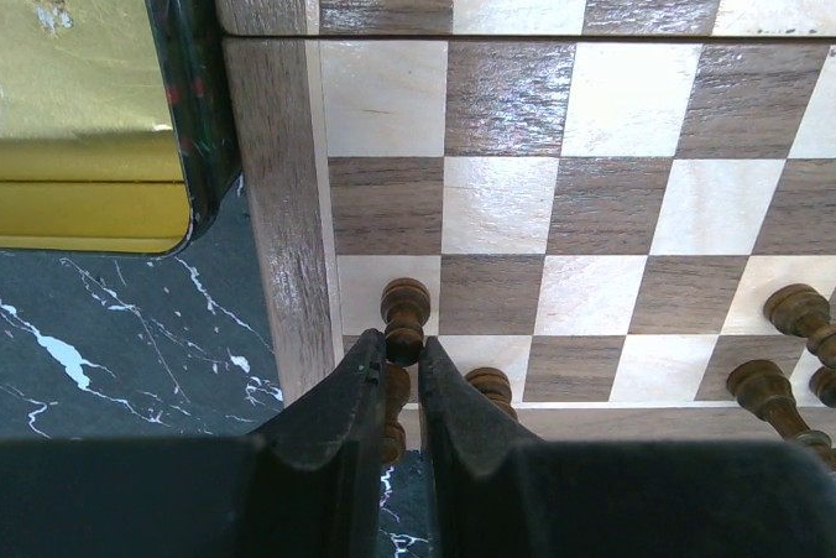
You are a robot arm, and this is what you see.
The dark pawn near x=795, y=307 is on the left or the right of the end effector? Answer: Right.
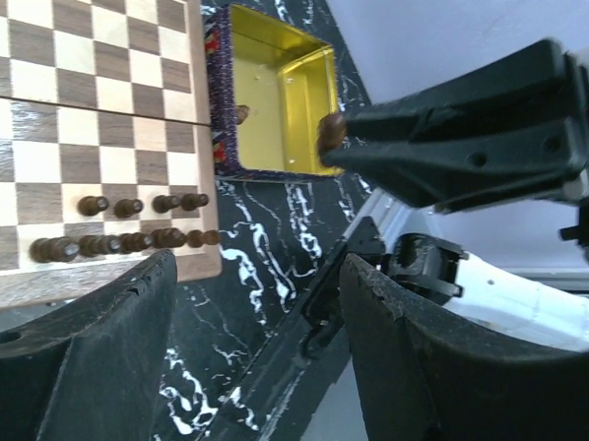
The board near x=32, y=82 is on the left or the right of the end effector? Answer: Left.
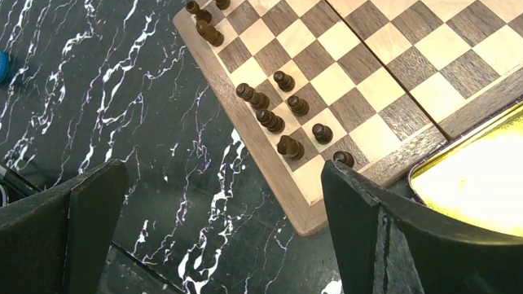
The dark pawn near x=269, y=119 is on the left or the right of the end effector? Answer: Right.
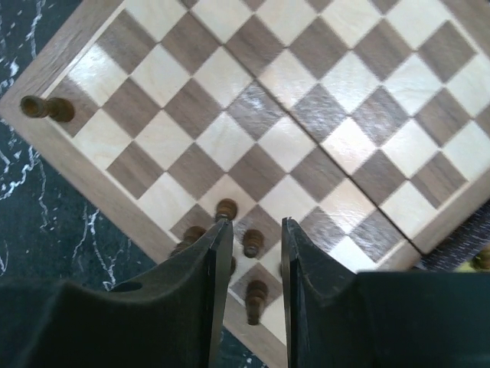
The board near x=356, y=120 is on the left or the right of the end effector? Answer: Right.
